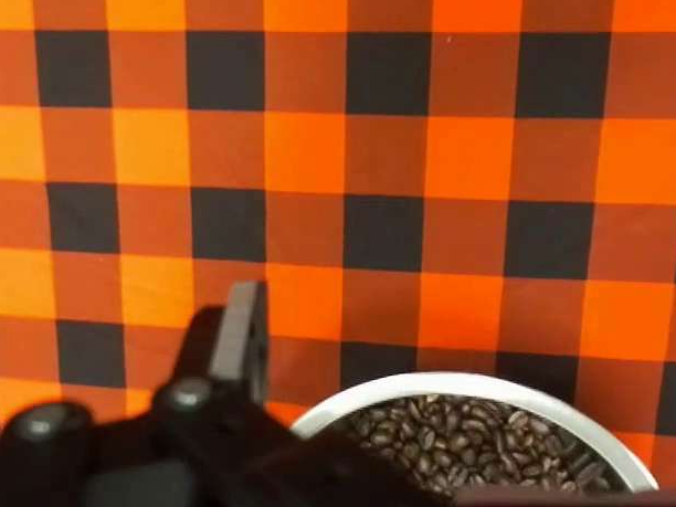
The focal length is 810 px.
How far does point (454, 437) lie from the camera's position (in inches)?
16.08

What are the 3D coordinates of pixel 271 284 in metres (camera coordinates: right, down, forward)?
(-0.036, 0.016, 0.436)

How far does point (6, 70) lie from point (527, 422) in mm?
324

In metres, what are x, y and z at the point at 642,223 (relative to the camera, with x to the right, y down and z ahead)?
(0.147, -0.015, 0.392)

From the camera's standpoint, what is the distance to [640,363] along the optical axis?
0.413 m

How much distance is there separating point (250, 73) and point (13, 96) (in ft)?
0.433

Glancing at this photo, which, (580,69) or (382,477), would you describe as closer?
(382,477)

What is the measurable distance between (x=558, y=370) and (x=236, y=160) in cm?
19.9

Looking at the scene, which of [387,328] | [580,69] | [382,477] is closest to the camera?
[382,477]

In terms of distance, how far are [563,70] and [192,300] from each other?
0.748 ft

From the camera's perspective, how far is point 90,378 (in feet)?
1.556

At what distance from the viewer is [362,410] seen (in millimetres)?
411

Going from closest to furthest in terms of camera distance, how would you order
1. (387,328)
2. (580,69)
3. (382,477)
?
(382,477)
(580,69)
(387,328)

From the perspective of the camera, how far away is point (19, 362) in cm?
48.0

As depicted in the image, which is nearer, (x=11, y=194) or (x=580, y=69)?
(x=580, y=69)

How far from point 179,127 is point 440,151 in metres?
0.135

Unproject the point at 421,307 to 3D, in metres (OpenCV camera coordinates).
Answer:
(0.044, 0.028, 0.425)

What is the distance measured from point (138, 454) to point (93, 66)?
347mm

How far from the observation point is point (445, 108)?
392 mm

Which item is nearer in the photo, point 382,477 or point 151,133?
point 382,477

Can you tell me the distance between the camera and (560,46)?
1.227 ft

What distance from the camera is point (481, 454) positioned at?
1.338ft

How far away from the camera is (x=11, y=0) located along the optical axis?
41.4 cm
